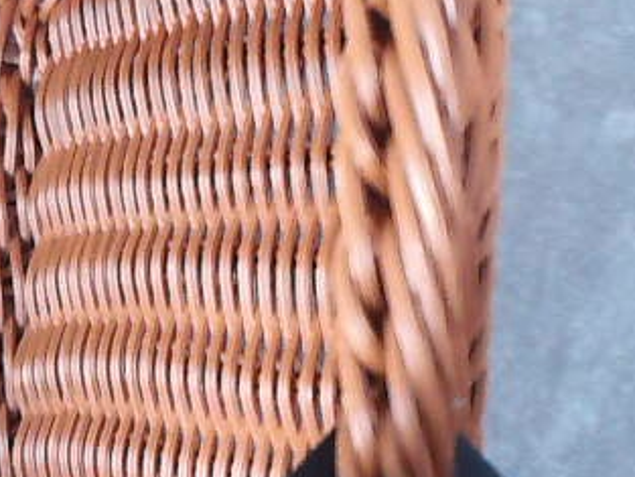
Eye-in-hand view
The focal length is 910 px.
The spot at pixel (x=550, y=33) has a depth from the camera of 11.0 in.
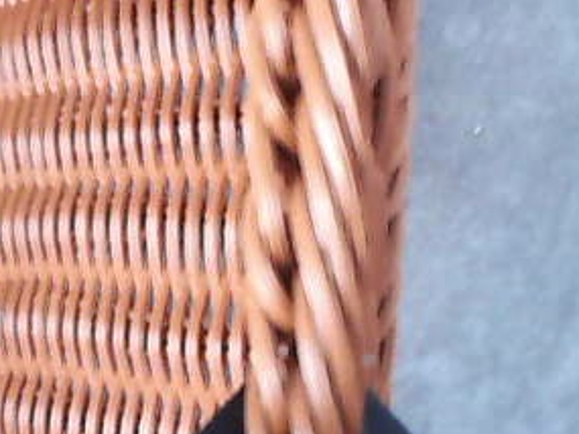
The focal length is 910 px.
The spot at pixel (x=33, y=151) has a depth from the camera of 8.3 in.
